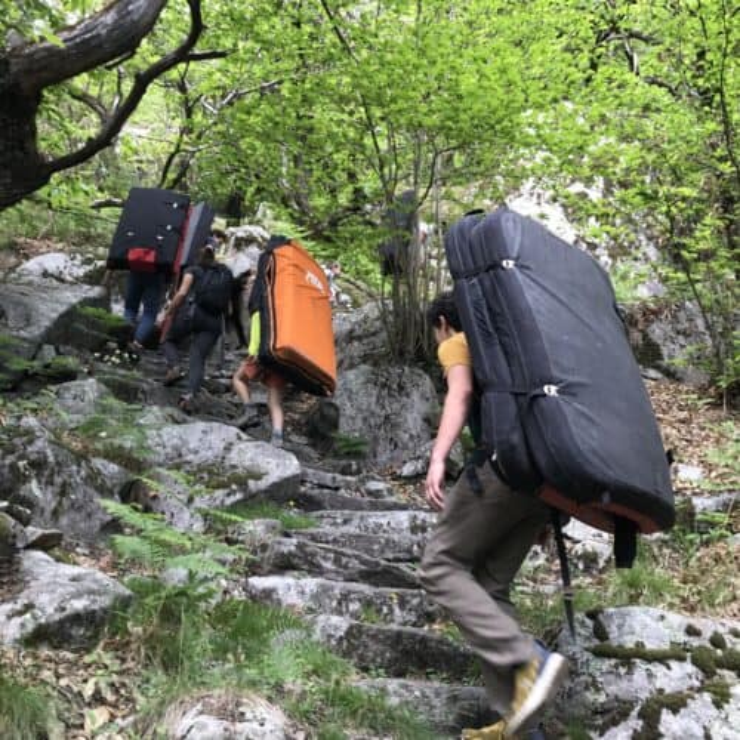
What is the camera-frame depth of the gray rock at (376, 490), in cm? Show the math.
Opposite edges: (362, 488), (392, 490)
Physical span parallel to the image plane: about 33.4 cm
Span in the image = sqrt((392 - 362)^2 + (490 - 488)^2) = 30 px
Focal length: about 750 px
Depth = focal length * physical span / span in the image = 750 * 33.4 / 30 = 835.0 cm
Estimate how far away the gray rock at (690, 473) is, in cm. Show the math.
Opposite edges: (673, 471), (704, 476)
Physical span parallel to the image plane: about 33.6 cm
Span in the image = sqrt((704 - 673)^2 + (476 - 471)^2) = 31 px
Depth = focal length * physical span / span in the image = 750 * 33.6 / 31 = 812.9 cm
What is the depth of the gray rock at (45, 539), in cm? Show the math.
Opposite edges: (24, 534), (62, 538)
Physical span parallel to the image plane: about 21.2 cm
Span in the image = sqrt((62 - 24)^2 + (538 - 534)^2) = 38 px
Depth = focal length * physical span / span in the image = 750 * 21.2 / 38 = 418.4 cm
